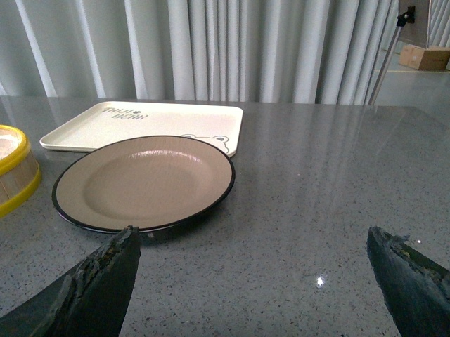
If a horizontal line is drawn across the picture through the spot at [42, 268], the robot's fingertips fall above it.
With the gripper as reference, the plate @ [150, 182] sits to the left.
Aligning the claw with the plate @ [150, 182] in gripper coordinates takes 11.5 cm left and 14.3 cm down.
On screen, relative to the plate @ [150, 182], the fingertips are lower.
